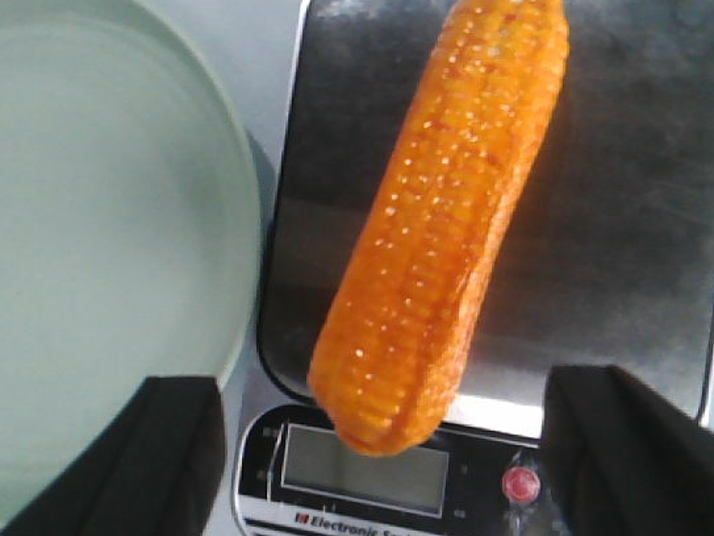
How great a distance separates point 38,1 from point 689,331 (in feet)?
0.829

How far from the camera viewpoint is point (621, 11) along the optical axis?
0.194 meters

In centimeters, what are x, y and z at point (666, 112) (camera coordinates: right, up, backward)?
(9.2, 4.6, -19.2)

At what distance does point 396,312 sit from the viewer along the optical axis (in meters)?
0.163

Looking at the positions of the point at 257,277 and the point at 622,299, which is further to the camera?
the point at 257,277

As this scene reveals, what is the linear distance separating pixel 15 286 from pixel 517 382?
0.193 meters

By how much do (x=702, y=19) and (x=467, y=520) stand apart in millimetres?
172

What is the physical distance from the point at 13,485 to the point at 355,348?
0.157m

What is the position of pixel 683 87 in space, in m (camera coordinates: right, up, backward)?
(0.097, 0.054, -0.191)

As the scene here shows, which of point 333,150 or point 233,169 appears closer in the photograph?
point 333,150

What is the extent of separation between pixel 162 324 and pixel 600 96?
0.172m

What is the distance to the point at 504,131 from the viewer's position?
162 mm

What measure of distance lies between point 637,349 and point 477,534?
0.078m

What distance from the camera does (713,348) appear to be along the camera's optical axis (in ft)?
0.626

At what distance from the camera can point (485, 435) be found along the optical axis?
212 mm

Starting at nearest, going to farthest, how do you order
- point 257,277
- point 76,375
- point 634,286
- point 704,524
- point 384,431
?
1. point 704,524
2. point 384,431
3. point 634,286
4. point 257,277
5. point 76,375

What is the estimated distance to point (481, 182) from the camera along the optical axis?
0.531 feet

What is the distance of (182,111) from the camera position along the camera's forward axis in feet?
0.792

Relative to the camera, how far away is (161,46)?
0.237m

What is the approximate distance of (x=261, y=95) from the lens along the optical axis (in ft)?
0.808

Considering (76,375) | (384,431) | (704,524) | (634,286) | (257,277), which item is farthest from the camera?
(76,375)

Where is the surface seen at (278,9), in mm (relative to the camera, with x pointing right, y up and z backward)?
(-30, 99, -246)

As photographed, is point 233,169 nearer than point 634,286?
No
